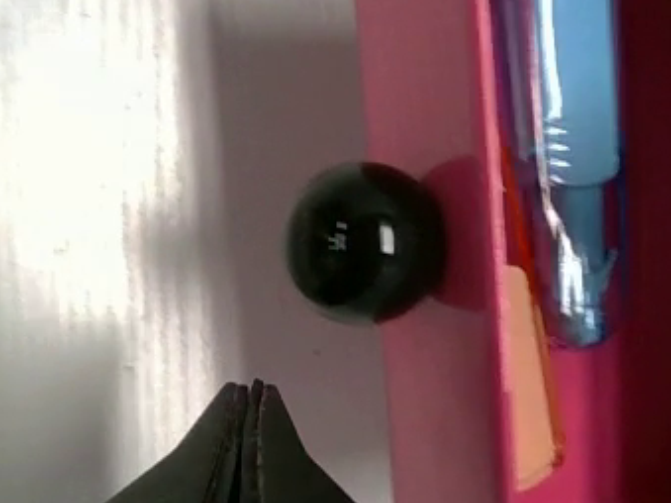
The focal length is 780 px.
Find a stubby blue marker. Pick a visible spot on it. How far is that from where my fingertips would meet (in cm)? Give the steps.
Where the fingertips would meet: pixel (248, 403), depth ≈ 14.9 cm
Stubby blue marker: pixel (563, 147), depth ≈ 16.2 cm
Ahead = object depth - fingertip depth = 16.2 - 14.9 = 1.3 cm
Right of the fingertips ≈ 6.5 cm
Down from the fingertips ≈ -5.2 cm
Straight-line distance = √(ahead² + right² + down²) = √(1.3² + 6.5² + (-5.2)²) = 8.4 cm
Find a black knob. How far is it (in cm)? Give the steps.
Position in the image: (365, 242)
Opposite edges: (287, 232), (446, 252)
Size in the image = √((446 - 287)² + (252 - 232)²) = 160 px
Real size ≈ 2.9 cm
Distance from the camera = focal length · real size / size in the image = 780 · 2.9 / 160 = 14.1 cm
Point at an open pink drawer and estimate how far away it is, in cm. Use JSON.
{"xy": [424, 48], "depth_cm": 14.0}
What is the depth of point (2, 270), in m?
0.204
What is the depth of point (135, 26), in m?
0.211
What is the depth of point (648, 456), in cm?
18.9
